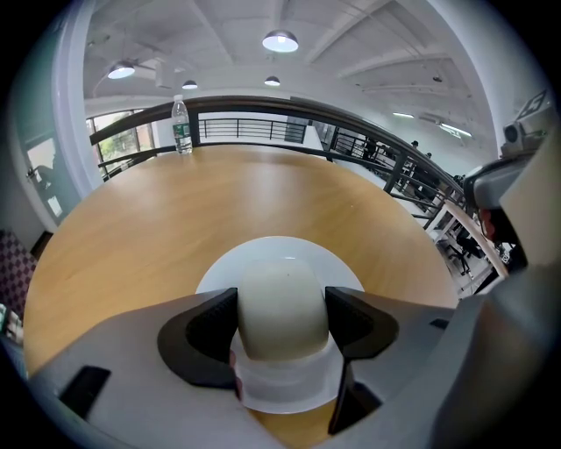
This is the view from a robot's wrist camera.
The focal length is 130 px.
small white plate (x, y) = (279,249)
